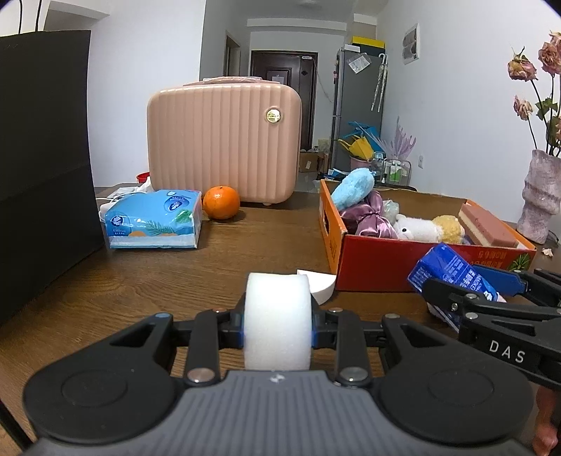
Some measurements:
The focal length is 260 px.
**Along the viewing direction, how far away is the tissue pack at [154, 219]?**
It's roughly 32.4 cm from the lens.

**From where this photo was taken, how far away is the wooden table at [140, 281]?**
The depth is 27.9 cm.

**How far does the tissue pack at [154, 219] sit from the pink suitcase at [224, 140]?**
The distance is about 21.0 cm.

**Is the pink suitcase at [224, 140] or the white wedge sponge at [317, 284] the nearer one?**
The white wedge sponge is the nearer one.

**Give the depth of the spot at pixel [392, 28] relative to the camera.**
Looks like 198.7 cm.

**Please compare the round white sponge at [278, 319] and the spot at pixel [188, 75] and say which is nearer to the camera.**
The round white sponge at [278, 319] is nearer.

**At what distance from the camera does the spot at pixel [133, 102] appear?**
Close to 235.3 cm.

**Does the spot at pixel [478, 179] lie beyond 60 cm of the camera? Return a boolean.**
true

